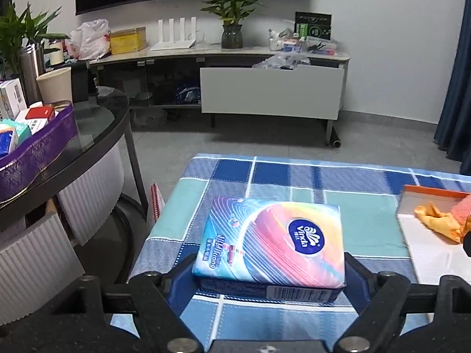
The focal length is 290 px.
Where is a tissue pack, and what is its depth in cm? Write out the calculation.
Pixel: (265, 249)
Edges: (200, 244), (343, 255)
Size in the image = √((343 - 200)² + (255 - 244)²) = 143 px
True size ≈ 6.9 cm
Distance = focal length × true size / size in the image = 290 × 6.9 / 143 = 14.0 cm
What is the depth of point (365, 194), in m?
0.437
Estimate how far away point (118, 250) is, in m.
0.792
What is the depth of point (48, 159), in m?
0.350
